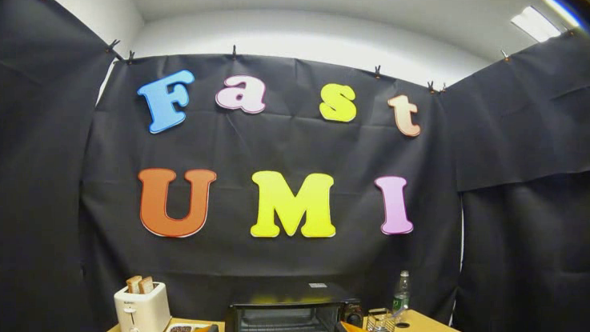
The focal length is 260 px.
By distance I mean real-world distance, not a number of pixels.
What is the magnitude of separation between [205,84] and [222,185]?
57.8cm

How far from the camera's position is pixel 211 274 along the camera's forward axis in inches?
34.11

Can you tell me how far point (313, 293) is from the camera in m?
0.614

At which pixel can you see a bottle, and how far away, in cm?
(401, 294), 78.0 cm

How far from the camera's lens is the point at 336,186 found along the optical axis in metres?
1.143

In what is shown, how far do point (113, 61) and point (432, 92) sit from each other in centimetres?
190.4

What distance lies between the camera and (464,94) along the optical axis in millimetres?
1247

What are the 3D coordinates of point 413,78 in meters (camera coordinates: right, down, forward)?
(0.785, -0.713, 1.507)

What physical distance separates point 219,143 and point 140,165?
36.0 centimetres

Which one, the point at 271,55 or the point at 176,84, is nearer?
the point at 176,84

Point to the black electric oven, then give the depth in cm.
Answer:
(285,328), 58.7 cm

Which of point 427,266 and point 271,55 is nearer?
point 427,266

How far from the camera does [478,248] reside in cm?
102.0

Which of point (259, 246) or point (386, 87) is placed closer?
point (259, 246)

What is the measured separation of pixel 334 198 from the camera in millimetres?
1116

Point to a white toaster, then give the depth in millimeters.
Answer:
[141,310], 492 millimeters

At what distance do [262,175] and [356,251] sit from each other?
0.554 metres

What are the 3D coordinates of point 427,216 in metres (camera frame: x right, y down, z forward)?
(0.690, 0.262, 1.170)

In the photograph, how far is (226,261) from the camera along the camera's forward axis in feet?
2.964

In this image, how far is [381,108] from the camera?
1338mm
